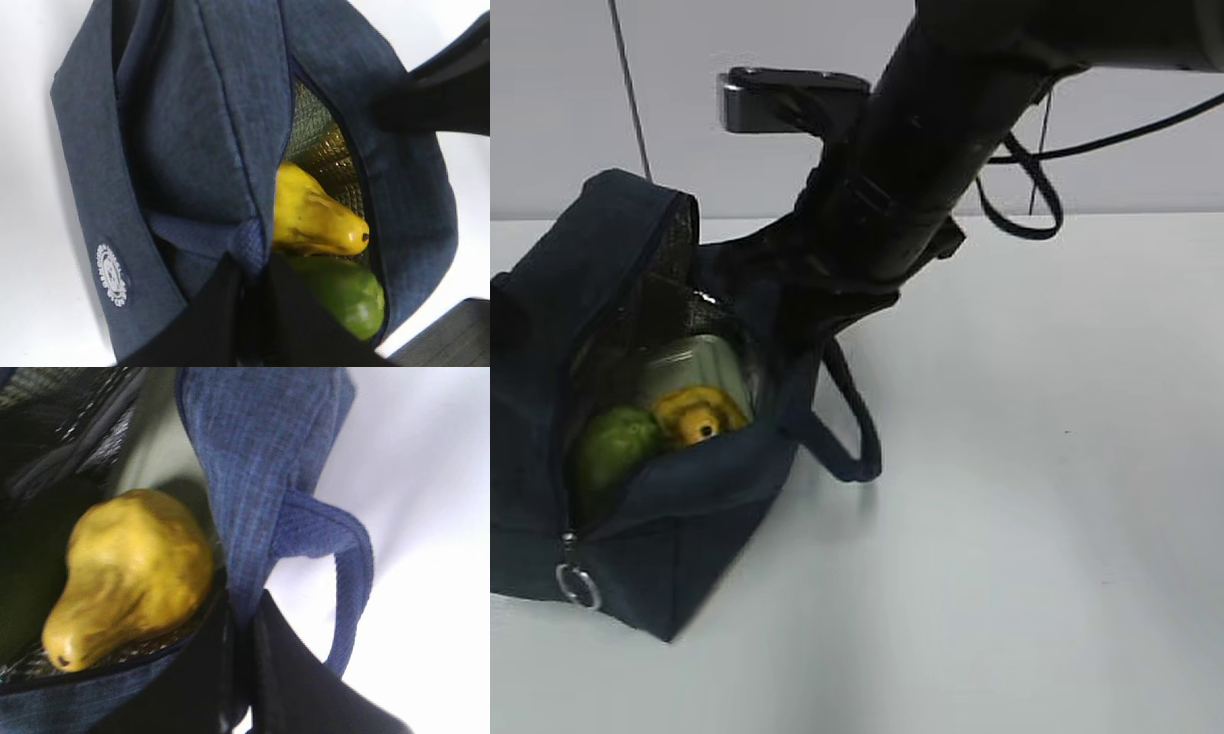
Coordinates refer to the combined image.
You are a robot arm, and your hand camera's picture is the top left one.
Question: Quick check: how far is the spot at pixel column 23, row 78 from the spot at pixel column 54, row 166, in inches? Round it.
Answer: 3in

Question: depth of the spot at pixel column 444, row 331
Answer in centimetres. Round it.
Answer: 39cm

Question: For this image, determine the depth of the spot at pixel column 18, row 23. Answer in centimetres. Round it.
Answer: 32cm

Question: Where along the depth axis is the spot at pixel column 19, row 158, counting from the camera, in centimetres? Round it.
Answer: 29cm

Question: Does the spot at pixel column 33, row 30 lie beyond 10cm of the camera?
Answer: yes

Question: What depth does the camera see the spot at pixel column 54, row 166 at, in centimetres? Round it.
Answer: 30cm

